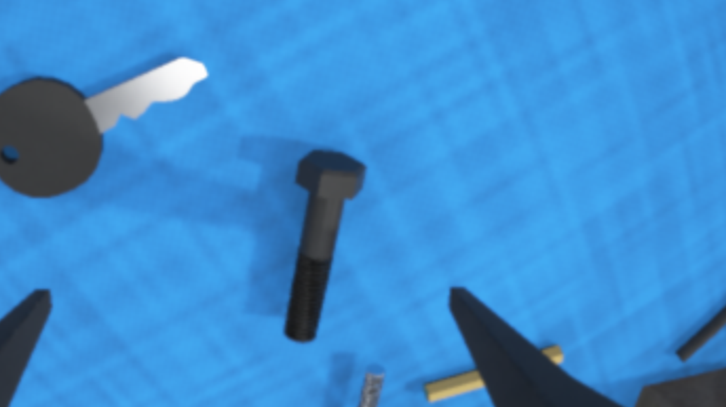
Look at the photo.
From the fingertips, the distance to the driver bit at (471, 380) comes to 73 millimeters.
The gap between the jaw tips and the bolt at (319, 235) is about 20 millimeters.
In the photo, the key at (68, 125) is found to the left of the gripper.
The approach depth from the fingertips to the key at (68, 125) is about 8 millimeters.
From the hand camera's perspective, the key at (68, 125) is offset from the gripper centerline by 34 millimeters up.
